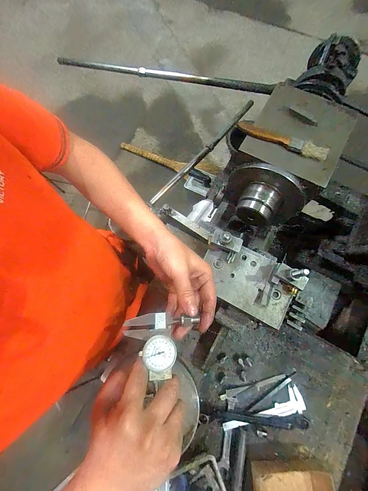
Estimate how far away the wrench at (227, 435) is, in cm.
49.5
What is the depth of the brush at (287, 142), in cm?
34.9
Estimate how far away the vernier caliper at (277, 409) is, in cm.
50.6
